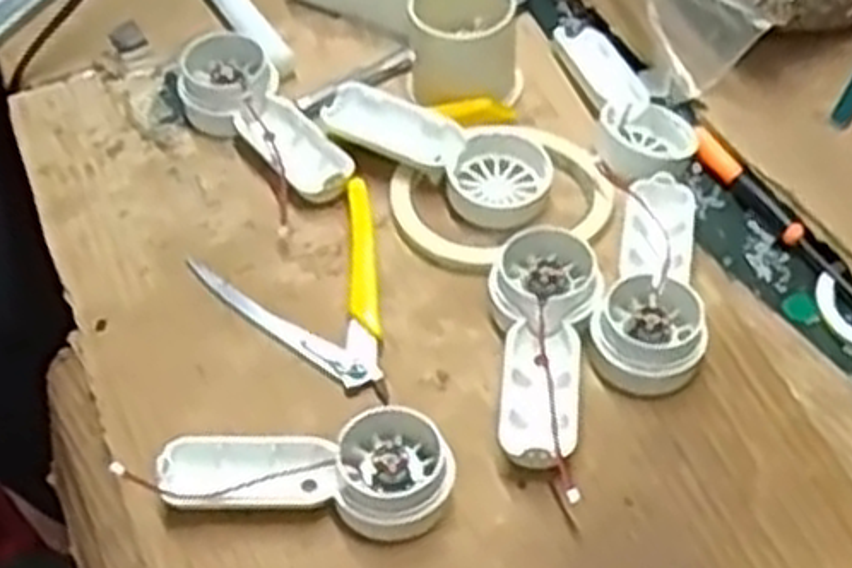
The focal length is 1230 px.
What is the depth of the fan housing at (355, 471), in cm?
47.7
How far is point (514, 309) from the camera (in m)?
0.497
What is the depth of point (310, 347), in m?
0.531
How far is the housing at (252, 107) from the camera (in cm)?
58.3
